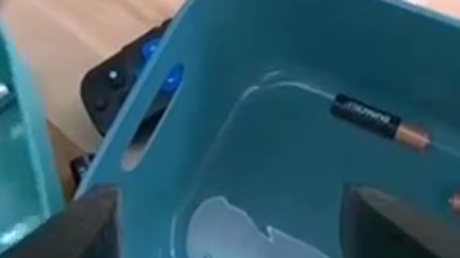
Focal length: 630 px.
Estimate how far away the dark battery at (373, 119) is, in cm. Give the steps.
Real size ≈ 4.4 cm
Endpoints: (334, 103), (428, 142)
Size in pixels = √((428 - 334)² + (142 - 103)²) = 102 px
Distance = focal length × real size / size in pixels = 630 × 4.4 / 102 = 27.2 cm
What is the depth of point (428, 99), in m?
0.257
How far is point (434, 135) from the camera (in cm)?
27.2
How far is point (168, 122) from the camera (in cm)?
25.3
